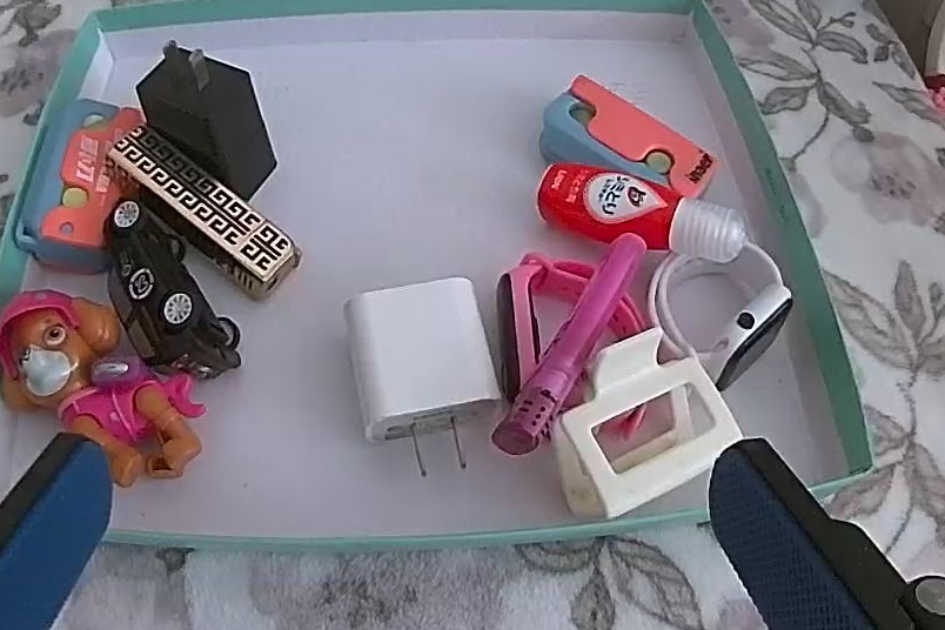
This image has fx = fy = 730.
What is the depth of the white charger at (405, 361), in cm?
22.0
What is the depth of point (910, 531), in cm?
19.8
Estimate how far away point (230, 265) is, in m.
0.246
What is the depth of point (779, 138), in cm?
30.2
